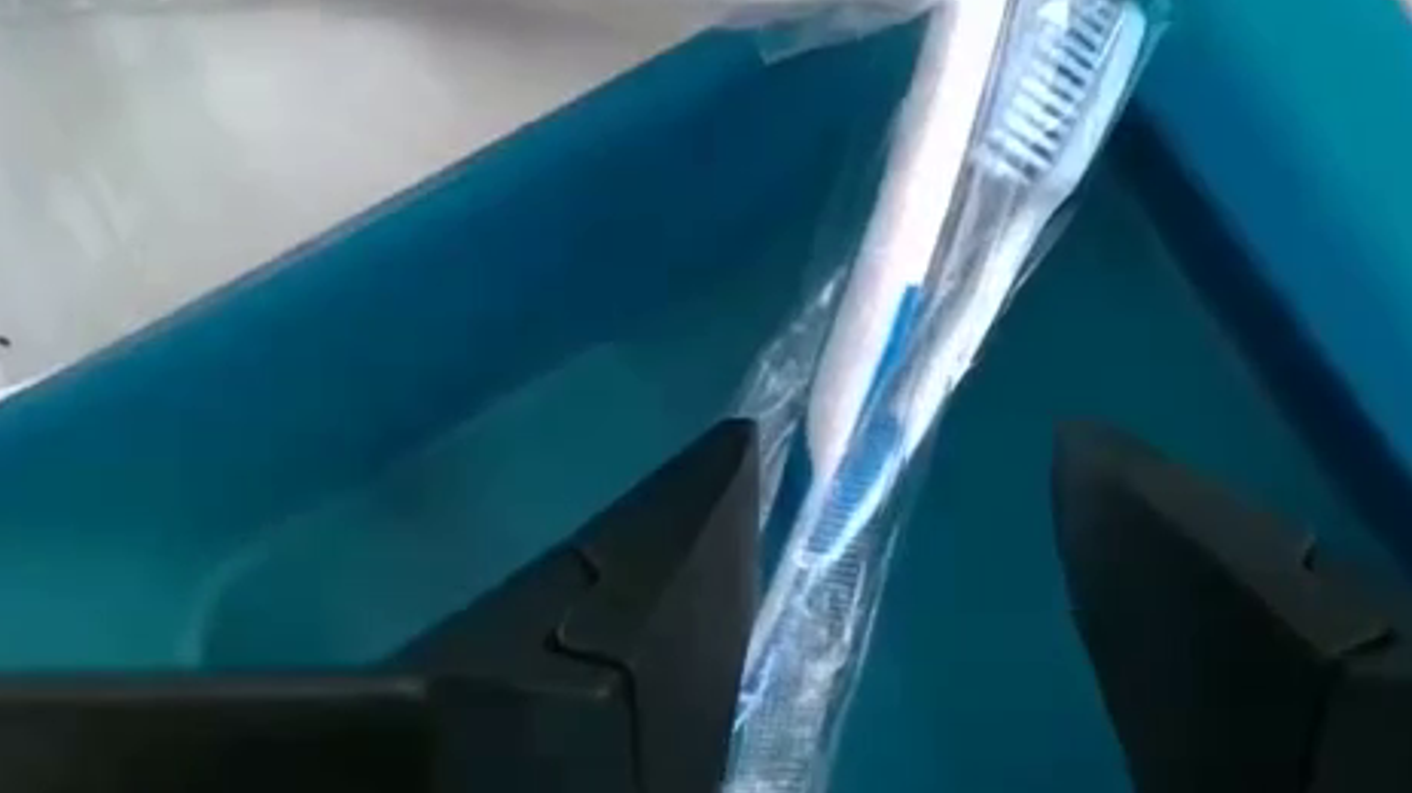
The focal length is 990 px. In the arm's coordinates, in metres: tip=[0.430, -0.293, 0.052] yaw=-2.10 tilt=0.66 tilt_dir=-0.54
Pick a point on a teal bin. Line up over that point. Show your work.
Teal bin: at (1318, 300)
Going straight down, the gripper lands at: (923, 447)
Error right in the image ~ 0.060 m
Error up in the image ~ 0.025 m
Image right, in the arm's axes = (cos(yaw), sin(yaw)) = (cos(-2.10), sin(-2.10)) = (-0.505, -0.863)
Image up, in the arm's axes = (-sin(yaw), cos(yaw)) = (0.863, -0.505)
Move = error right * image right + error up * image up = 0.060 * (-0.505, -0.863) + 0.025 * (0.863, -0.505) = (-0.009, -0.064) m
Goal = tip + move = (0.430, -0.293) + (-0.009, -0.064) = (0.421, -0.357) m
Length of the move = sqrt((-0.009)**2 + (-0.064)**2) = 0.065 m
Already lined up (within 0.02 m)? 0.065 >= 0.02, so no
